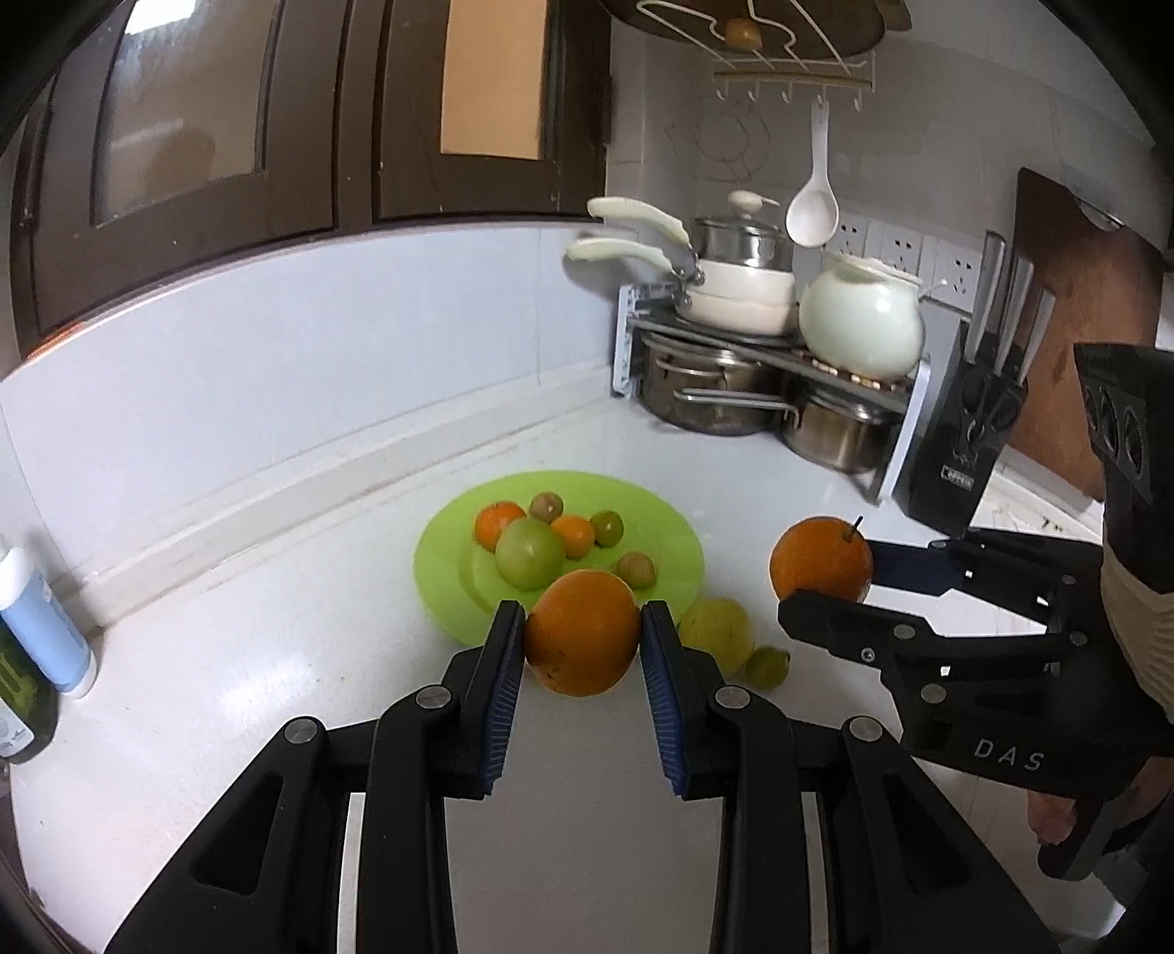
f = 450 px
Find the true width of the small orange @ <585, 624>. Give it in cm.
Maybe 2.9 cm.

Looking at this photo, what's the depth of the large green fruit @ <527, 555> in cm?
30.3 cm from the camera.

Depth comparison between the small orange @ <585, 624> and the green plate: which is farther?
The farther one is the green plate.

